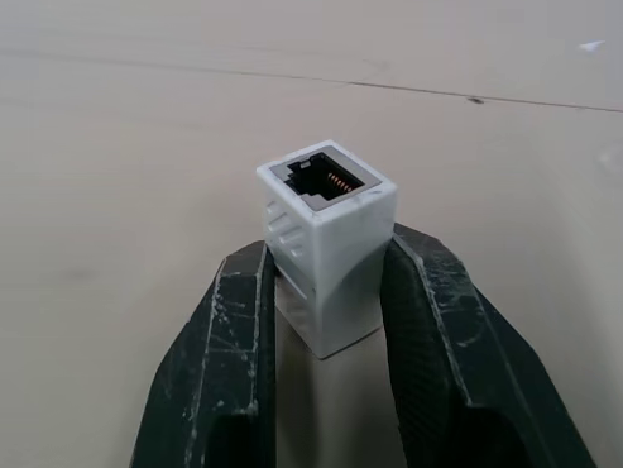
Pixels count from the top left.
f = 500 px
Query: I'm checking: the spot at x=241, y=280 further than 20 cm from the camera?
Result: Nope.
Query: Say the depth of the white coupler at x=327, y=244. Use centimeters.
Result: 8.1 cm.
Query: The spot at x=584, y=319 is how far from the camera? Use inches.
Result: 3.8 in.
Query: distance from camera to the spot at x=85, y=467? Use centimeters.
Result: 7.4 cm.
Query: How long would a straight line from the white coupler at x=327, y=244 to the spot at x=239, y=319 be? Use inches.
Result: 0.8 in.
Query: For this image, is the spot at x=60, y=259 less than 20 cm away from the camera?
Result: Yep.
